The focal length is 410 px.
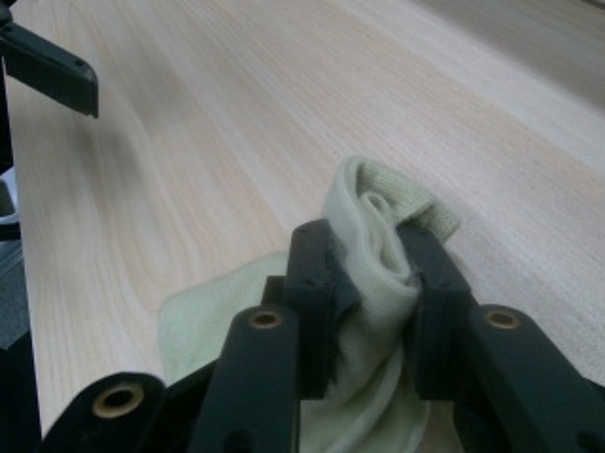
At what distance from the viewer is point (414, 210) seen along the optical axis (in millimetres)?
95

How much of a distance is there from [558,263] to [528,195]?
0.073 ft

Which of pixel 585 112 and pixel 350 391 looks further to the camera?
pixel 585 112

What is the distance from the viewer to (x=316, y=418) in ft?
0.275

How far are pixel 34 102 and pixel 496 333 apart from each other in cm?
30.4

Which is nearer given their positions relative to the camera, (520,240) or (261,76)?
(520,240)

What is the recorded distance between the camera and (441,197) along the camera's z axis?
5.04 inches

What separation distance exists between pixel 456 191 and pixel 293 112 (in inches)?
3.07

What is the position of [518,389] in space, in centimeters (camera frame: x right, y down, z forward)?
(2.7, 2.0, 4.9)

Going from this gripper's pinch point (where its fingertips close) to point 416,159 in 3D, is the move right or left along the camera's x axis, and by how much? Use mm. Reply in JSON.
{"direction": "right", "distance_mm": 25}

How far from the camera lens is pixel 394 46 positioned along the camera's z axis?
16.6cm

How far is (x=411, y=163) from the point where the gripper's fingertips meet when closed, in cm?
4.5

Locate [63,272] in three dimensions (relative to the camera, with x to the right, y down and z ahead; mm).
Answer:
(-105, 20, 184)

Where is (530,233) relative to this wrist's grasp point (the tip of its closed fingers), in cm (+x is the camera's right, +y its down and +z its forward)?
(5.0, -0.5, 0.0)

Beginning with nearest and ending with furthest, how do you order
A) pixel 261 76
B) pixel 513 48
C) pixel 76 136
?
pixel 513 48 → pixel 261 76 → pixel 76 136

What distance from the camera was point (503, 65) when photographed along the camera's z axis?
0.460 ft

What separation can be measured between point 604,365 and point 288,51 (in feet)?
0.556

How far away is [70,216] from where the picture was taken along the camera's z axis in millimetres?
201

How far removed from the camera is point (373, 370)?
81mm

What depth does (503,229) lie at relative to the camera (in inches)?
4.56

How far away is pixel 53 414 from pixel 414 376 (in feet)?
0.460

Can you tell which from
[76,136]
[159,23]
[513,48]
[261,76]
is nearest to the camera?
[513,48]

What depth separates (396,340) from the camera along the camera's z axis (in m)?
0.080

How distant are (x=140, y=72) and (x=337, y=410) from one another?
21.9cm

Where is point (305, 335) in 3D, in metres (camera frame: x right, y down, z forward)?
(0.001, 0.019, 0.071)

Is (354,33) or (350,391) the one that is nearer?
(350,391)

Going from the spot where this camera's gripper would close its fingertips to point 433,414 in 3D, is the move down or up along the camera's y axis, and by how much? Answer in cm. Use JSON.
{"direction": "down", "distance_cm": 3.1}
